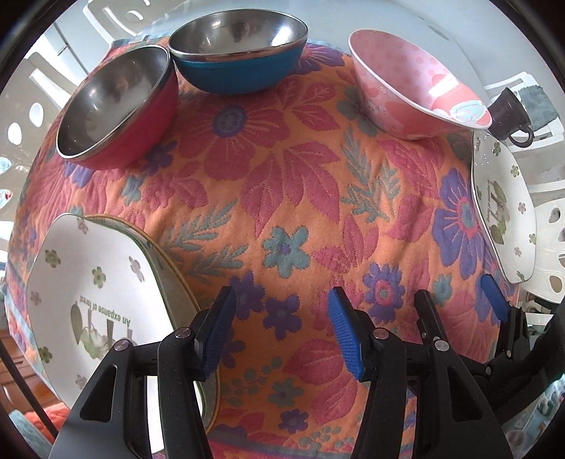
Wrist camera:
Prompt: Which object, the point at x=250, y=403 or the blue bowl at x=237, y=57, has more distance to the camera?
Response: point at x=250, y=403

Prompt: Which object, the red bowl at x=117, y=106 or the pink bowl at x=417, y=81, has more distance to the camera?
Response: pink bowl

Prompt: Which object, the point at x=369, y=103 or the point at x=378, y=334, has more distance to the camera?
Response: point at x=369, y=103

